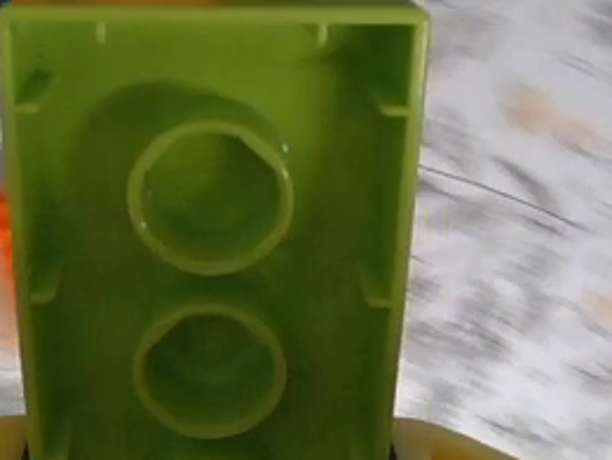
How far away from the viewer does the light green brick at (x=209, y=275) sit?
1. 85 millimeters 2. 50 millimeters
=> 1
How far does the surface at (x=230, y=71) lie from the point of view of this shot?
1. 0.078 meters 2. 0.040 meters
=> 1
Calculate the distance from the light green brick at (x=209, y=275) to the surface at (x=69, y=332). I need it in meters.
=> 0.014 meters.
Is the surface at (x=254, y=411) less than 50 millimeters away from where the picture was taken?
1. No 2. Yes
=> 1
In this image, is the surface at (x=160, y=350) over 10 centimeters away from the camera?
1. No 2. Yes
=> 1
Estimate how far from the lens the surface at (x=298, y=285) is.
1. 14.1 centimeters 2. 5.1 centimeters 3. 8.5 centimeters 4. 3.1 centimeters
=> 3
